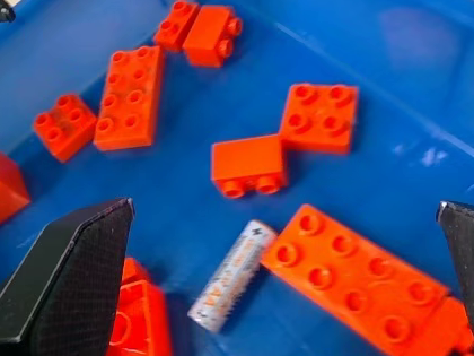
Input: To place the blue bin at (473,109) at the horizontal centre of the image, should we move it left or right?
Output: left
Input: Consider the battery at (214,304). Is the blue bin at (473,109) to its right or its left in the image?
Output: right
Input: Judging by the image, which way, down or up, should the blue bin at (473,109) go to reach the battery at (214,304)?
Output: down
